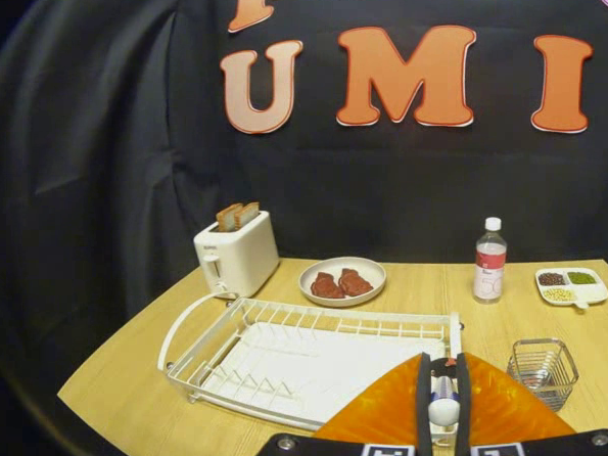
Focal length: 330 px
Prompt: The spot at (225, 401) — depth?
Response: About 15.3in.

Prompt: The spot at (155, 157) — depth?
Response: About 38.3in.

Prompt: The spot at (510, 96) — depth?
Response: About 24.6in.

